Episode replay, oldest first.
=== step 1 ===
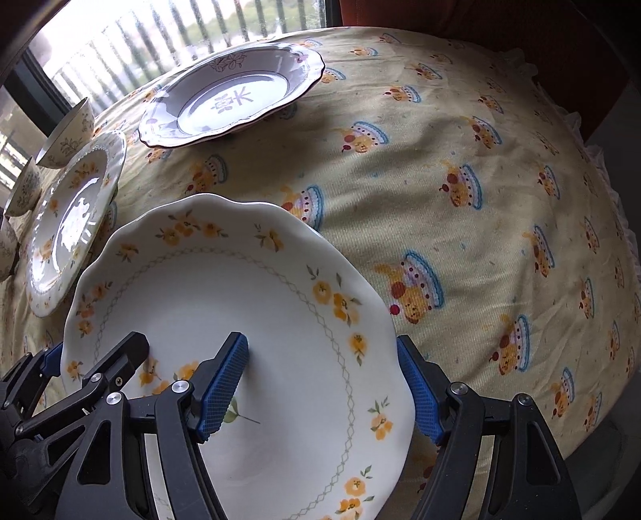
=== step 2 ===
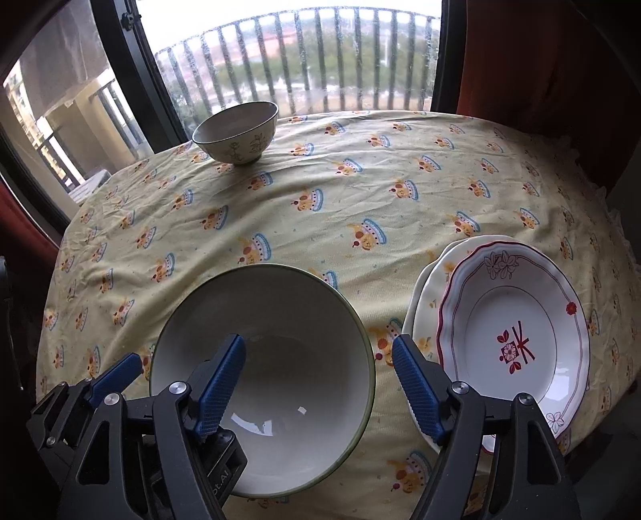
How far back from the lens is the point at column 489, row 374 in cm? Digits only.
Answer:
14.6
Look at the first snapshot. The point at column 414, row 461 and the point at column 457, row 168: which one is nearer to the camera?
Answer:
point at column 414, row 461
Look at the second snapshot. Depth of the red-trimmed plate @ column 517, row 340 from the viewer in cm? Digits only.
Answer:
15.4
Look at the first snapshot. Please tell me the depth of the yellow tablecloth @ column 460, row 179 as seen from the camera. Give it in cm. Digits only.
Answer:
14.6
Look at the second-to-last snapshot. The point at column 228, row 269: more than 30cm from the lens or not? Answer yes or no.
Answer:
no
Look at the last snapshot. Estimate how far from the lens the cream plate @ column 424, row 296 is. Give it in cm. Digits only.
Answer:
16.7
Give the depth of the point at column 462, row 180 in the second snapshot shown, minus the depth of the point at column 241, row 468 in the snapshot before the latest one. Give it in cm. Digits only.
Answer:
18.4
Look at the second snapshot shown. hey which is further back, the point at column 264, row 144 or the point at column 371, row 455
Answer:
point at column 264, row 144
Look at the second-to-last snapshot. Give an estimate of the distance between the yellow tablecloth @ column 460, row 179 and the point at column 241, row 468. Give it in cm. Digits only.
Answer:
23.0
